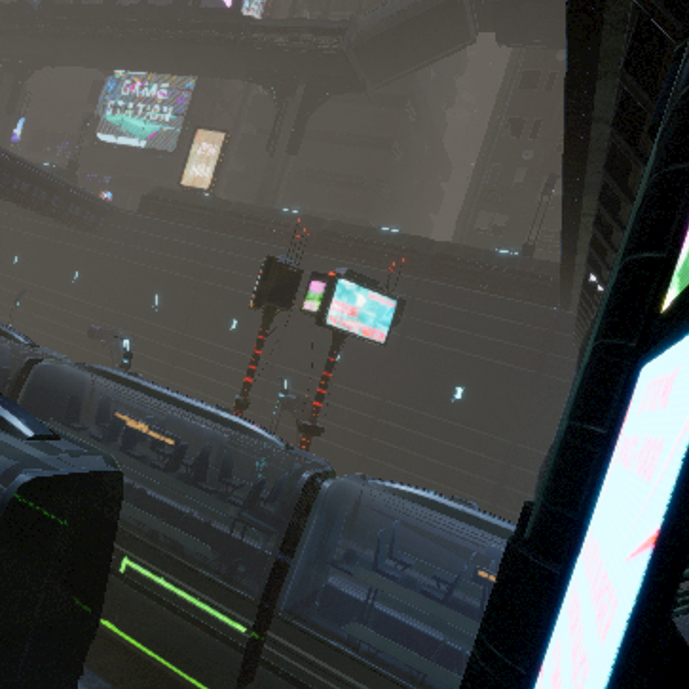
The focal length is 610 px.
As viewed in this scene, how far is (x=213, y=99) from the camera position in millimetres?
50760

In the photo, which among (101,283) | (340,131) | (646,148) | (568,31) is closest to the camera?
(646,148)

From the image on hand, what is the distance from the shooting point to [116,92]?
50.5m

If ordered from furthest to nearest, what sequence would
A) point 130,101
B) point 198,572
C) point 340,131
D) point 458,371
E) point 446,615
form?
point 130,101
point 340,131
point 458,371
point 198,572
point 446,615

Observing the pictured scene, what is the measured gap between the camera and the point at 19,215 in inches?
1527

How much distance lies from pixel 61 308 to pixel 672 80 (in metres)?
39.1

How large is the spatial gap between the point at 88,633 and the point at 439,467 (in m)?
21.9

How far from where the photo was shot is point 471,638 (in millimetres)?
12830

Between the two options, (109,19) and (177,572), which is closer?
(177,572)

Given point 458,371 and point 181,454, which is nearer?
point 181,454

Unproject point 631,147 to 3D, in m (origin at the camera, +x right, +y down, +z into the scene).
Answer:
(3.24, -2.29, 7.81)

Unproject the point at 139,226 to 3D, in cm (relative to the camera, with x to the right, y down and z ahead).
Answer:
(-1249, -712, 3524)

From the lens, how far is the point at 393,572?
11731 millimetres

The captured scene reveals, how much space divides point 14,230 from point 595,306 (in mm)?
36791

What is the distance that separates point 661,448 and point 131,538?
532 inches

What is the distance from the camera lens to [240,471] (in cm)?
3114

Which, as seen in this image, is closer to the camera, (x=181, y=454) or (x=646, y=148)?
(x=646, y=148)

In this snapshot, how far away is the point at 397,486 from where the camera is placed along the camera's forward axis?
12.3 metres

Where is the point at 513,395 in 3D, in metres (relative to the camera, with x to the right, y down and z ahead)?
(7.08, 2.27, 28.19)

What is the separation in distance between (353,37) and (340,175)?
40.1 ft

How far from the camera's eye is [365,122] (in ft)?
142

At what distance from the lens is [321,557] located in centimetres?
1301

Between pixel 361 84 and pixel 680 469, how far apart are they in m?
38.4
